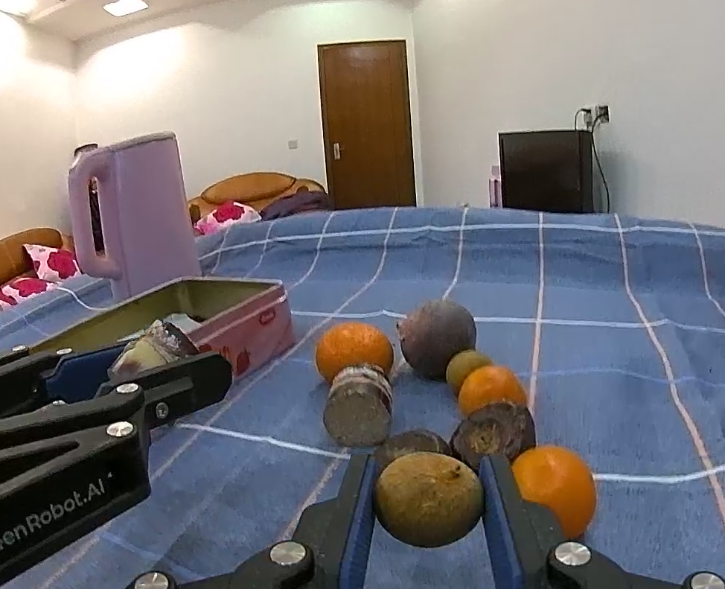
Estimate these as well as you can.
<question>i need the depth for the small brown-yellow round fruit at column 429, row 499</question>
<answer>Close to 3.8 inches.</answer>
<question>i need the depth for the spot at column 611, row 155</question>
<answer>Close to 59.9 inches.</answer>
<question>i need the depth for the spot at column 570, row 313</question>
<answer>Close to 13.7 inches.</answer>
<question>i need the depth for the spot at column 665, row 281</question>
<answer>Close to 15.2 inches.</answer>
